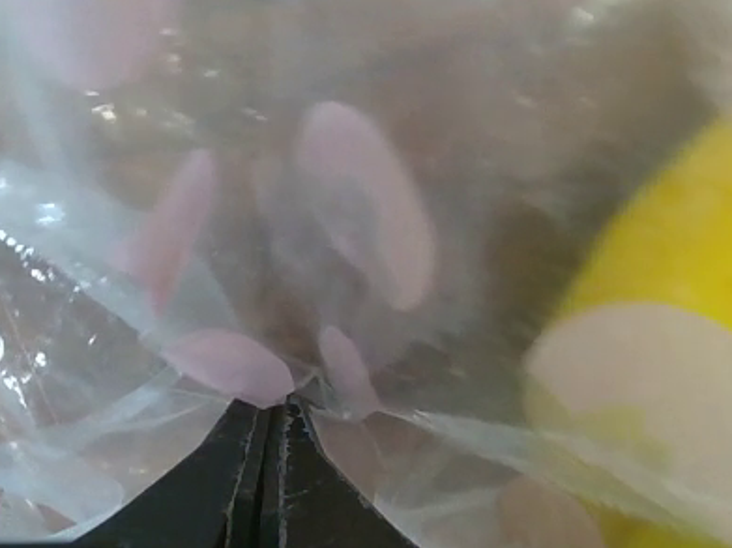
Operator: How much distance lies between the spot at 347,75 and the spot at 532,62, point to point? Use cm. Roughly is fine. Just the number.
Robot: 3
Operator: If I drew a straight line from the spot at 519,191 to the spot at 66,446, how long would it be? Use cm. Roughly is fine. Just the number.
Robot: 11
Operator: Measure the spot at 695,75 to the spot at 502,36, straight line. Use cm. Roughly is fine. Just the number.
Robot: 3
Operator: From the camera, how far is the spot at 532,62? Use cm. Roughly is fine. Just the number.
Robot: 11
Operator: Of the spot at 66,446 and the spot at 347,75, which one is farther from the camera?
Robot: spot at 66,446
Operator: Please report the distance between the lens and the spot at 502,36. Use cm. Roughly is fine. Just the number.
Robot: 11
